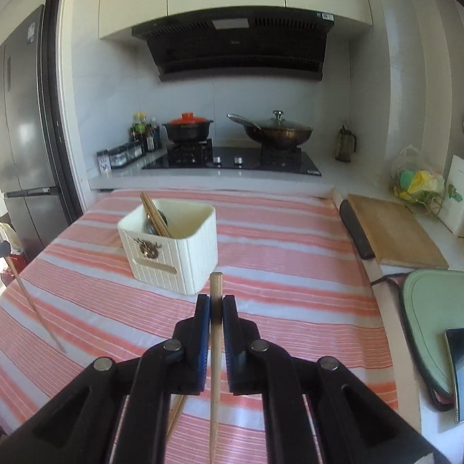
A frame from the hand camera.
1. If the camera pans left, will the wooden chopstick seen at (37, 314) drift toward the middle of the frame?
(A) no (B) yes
B
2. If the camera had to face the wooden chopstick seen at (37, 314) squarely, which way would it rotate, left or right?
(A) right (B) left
B
